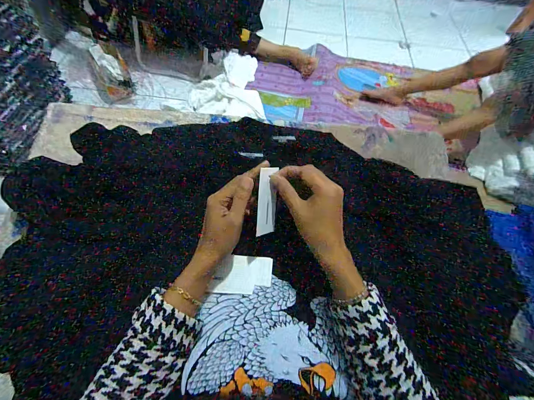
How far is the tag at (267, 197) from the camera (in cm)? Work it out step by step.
Opposite edges: (269, 167), (264, 235)
Physical size ~ 9.1 cm
Size in pixels = sqrt((269 - 264)**2 + (235 - 167)**2) = 68 px
Focal length ~ 270 px
Distance from the camera = focal length * physical size / size in pixels = 270 * 9.1 / 68 = 36.1 cm
